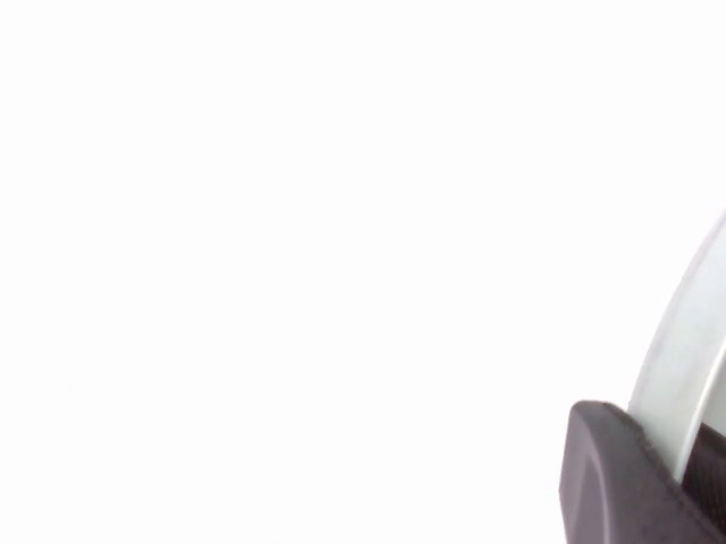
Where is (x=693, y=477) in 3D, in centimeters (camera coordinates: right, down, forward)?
(4.5, 2.6, 9.2)

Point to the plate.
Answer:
(681, 375)

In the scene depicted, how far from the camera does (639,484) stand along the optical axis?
84 mm

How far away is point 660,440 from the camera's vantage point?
0.323 feet

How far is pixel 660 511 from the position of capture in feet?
0.258

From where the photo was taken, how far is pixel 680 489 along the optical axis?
3.31 inches

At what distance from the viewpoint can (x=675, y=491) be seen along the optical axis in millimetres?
83

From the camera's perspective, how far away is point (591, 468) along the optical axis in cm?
9.7

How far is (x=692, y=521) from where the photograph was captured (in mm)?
76

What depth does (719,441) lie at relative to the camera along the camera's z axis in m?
0.097
